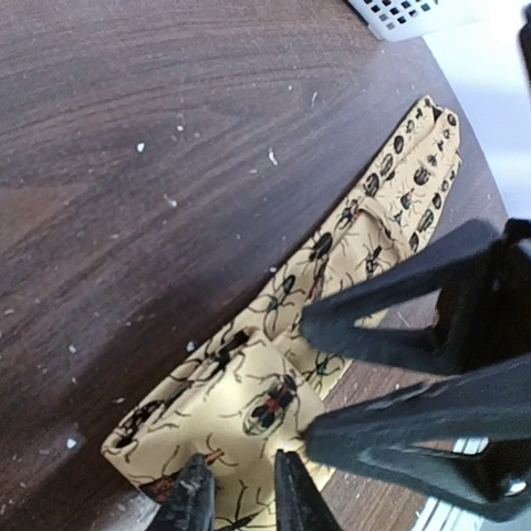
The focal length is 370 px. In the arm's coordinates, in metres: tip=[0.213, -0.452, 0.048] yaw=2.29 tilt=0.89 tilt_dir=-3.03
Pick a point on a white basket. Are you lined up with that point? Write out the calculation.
White basket: at (392, 19)
Where the gripper would land if it went straight down: (245, 466)
Error right in the image ≈ 0.159 m
Error up in the image ≈ 0.309 m
Image right, in the arm's axes = (cos(yaw), sin(yaw)) = (cos(2.29), sin(2.29)) = (-0.659, 0.752)
Image up, in the arm's axes = (-sin(yaw), cos(yaw)) = (-0.752, -0.659)
Move = error right · image right + error up · image up = 0.159 · (-0.659, 0.752) + 0.309 · (-0.752, -0.659) = (-0.337, -0.084) m
Goal = tip + move = (0.213, -0.452) + (-0.337, -0.084) = (-0.124, -0.536) m
Distance to move = √((-0.337)² + (-0.084)²) = 0.347 m
Lined up (within 0.02 m)? 0.347 ≥ 0.02, so no
